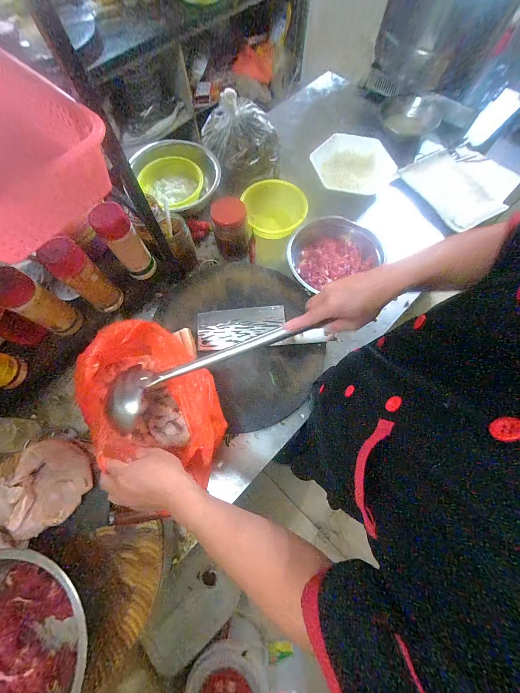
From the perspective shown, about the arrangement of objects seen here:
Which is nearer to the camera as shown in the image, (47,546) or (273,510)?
(47,546)

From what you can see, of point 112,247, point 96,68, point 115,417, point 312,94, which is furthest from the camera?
point 96,68

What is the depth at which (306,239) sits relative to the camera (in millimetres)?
703

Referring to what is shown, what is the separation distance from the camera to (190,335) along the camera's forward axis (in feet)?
1.931

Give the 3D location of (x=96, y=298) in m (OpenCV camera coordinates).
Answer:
(-0.328, -0.096, 0.536)

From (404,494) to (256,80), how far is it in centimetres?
187.6

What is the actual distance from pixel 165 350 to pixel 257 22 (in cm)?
138.6

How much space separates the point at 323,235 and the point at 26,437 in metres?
0.819

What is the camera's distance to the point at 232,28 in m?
1.114

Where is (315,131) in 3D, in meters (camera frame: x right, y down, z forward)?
(0.189, -0.732, 0.907)

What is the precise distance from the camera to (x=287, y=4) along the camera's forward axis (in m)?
0.939

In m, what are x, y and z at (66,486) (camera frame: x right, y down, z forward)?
(-0.332, 0.241, 0.458)

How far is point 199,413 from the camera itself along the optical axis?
1.576ft

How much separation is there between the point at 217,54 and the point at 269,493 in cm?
207.0

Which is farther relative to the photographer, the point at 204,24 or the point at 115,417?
the point at 204,24

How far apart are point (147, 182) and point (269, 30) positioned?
97.6cm

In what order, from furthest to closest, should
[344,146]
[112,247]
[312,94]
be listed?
[312,94], [344,146], [112,247]

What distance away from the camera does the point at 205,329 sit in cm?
61.5

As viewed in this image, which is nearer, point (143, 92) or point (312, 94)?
point (312, 94)

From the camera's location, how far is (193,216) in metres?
0.720

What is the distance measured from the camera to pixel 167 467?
359 millimetres

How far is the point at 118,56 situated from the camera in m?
1.029

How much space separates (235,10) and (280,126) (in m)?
0.639
